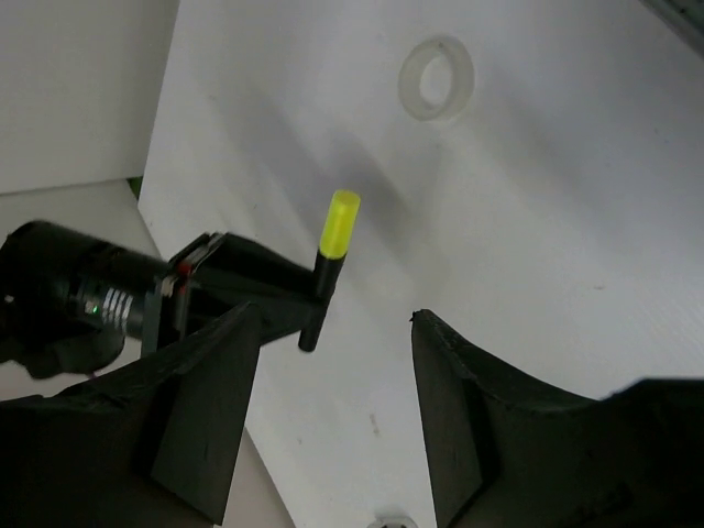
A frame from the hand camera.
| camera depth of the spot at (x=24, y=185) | 0.71 metres |
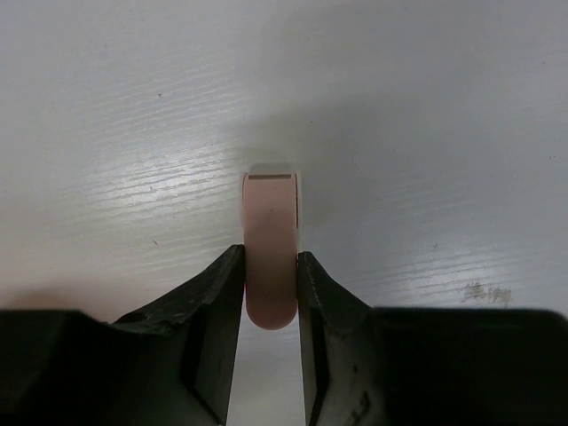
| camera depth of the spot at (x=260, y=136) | 0.16 metres |
